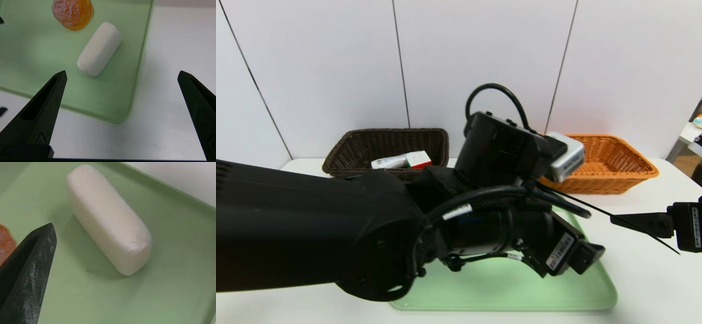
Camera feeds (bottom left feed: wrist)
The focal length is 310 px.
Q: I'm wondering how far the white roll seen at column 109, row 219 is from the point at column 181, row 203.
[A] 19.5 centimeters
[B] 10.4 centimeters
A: B
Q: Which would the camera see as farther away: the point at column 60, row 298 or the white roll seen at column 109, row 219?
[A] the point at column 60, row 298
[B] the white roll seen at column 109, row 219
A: A
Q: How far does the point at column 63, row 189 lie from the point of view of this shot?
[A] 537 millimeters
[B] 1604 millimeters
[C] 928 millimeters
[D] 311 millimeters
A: D
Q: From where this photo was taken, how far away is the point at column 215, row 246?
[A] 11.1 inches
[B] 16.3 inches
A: A
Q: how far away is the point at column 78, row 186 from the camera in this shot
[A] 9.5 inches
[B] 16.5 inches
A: A
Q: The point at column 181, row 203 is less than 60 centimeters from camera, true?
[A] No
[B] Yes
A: B
